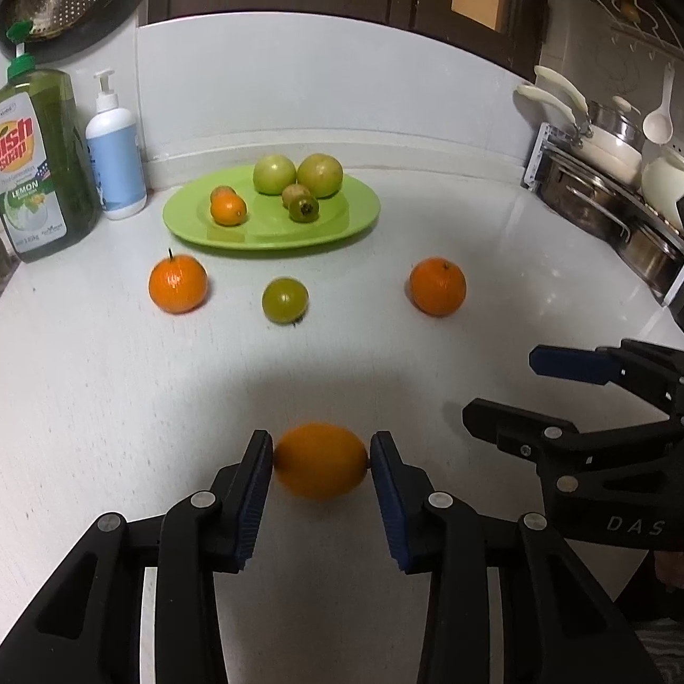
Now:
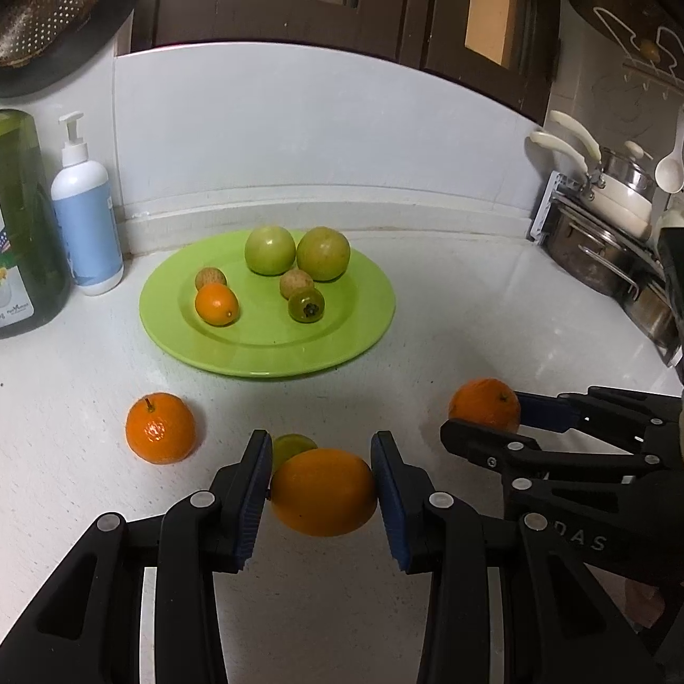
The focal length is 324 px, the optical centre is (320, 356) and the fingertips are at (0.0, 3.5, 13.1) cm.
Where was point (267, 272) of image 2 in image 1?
[271, 192]
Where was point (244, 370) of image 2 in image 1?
[251, 245]
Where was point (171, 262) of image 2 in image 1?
[189, 187]
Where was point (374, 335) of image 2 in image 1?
[362, 224]
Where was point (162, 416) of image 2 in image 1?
[180, 266]
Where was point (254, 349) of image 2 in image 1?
[259, 238]
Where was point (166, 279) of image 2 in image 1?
[184, 198]
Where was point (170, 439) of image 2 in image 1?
[186, 284]
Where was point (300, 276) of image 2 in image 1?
[299, 187]
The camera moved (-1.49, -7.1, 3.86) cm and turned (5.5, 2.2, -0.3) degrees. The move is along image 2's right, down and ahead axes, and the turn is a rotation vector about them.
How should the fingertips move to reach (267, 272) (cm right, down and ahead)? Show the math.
Match in image 1: (271, 192)
Lens distortion: too large to triangulate
Depth by eye ≈ 29.9 cm
Right of the camera ≈ -5.1 cm
Down from the camera ≈ -8.0 cm
Offset = (right, down, depth) - fingertips = (-5.1, -8.0, 29.9) - (0.0, 3.5, 13.1) = (-5.1, -11.5, 16.8) cm
Between the fingers? no
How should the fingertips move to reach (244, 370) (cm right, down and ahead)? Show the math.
Match in image 1: (251, 245)
Lens distortion: too large to triangulate
Depth by eye ≈ 19.8 cm
Right of the camera ≈ -4.8 cm
Down from the camera ≈ 0.8 cm
Offset = (right, down, depth) - fingertips = (-4.8, 0.8, 19.8) - (0.0, 3.5, 13.1) = (-4.8, -2.7, 6.7) cm
Between the fingers? no
